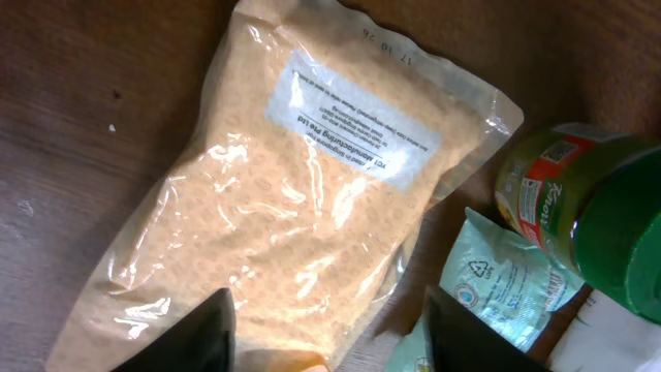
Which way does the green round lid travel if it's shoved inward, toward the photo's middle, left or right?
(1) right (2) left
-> (2) left
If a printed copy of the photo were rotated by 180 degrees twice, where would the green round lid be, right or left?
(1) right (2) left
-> (1) right
